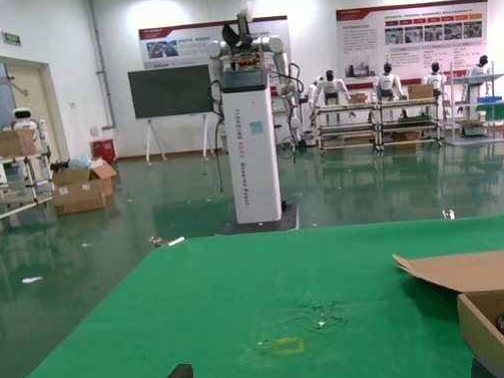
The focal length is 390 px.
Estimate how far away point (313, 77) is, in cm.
654.2
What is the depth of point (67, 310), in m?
2.271
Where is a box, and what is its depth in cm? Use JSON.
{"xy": [15, 143], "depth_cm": 427.7}
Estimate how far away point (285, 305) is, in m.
0.614
